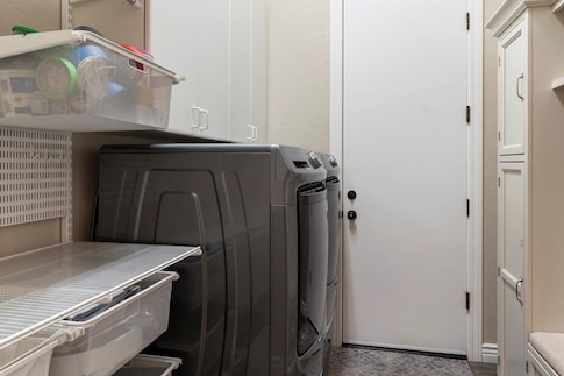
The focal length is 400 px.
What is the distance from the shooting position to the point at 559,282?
1700 millimetres

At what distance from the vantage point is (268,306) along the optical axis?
1332 mm

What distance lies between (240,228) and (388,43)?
1977 mm

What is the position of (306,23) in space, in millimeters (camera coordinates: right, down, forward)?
(177, -1193, 2861)

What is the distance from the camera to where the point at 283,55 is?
2.91m

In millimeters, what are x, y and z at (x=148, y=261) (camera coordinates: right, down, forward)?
(-369, 201, 1120)

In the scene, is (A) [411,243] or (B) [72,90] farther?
(A) [411,243]

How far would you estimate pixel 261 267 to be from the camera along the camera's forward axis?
134cm

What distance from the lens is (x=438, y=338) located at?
2.72 meters

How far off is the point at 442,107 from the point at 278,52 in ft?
3.99

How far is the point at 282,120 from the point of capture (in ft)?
9.62

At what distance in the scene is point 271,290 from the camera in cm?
133

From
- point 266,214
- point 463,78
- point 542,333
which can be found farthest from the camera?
point 463,78

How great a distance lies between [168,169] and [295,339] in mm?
726

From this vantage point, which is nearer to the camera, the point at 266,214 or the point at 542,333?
the point at 266,214

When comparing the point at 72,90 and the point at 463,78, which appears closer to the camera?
the point at 72,90

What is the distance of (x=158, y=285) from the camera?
1.06 meters

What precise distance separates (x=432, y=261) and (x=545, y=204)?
43.5 inches

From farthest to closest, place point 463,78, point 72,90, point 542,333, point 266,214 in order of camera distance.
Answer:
1. point 463,78
2. point 542,333
3. point 266,214
4. point 72,90

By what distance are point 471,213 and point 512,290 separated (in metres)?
0.75

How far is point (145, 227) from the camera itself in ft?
4.69

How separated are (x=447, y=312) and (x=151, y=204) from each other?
2154 millimetres

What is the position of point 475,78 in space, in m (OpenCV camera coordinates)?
(1.26, -0.71, 2.58)
